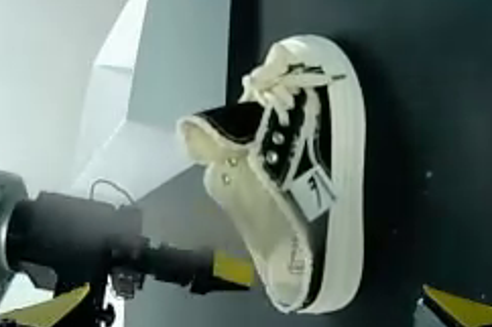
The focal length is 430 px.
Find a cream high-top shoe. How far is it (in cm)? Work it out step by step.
Location: (299, 173)
Edges: (227, 216), (364, 148)
Size in pixels = √((364 - 227)² + (216 - 148)²) = 153 px
Actual size ≈ 12.6 cm
Distance = focal length · actual size / size in pixels = 430 · 12.6 / 153 = 35.4 cm
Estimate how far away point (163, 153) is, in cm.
61.2
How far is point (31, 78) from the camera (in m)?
1.703
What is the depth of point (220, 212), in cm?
54.9
